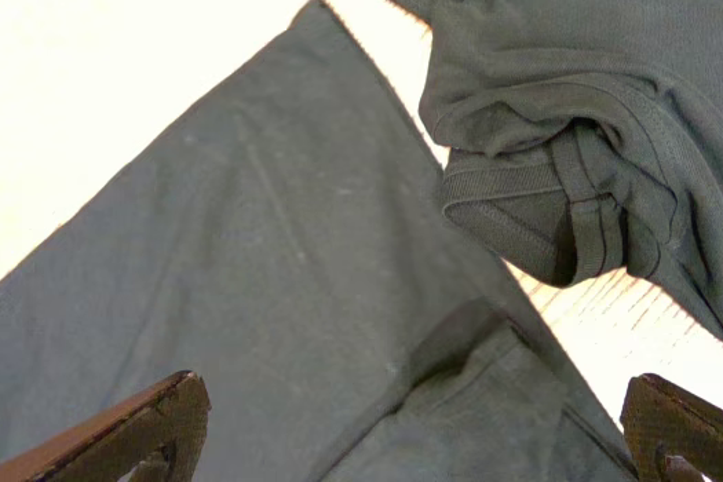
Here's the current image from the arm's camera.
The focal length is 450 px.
my fingertips and the black garment @ (260, 263): how far apart? Tell me briefly.
Answer:
187 mm.
